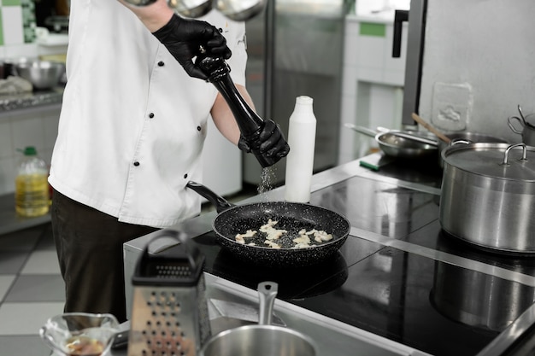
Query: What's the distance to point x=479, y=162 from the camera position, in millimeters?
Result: It's about 2331 mm away.
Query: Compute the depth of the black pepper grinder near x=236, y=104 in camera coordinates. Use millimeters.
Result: Close to 2264 mm.
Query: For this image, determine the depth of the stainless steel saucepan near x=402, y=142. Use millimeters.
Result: Around 2974 mm.
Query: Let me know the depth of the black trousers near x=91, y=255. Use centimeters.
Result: 251.2 cm, roughly.
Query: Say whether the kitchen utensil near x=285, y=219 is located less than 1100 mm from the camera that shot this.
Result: No
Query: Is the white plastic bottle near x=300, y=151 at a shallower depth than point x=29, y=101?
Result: Yes
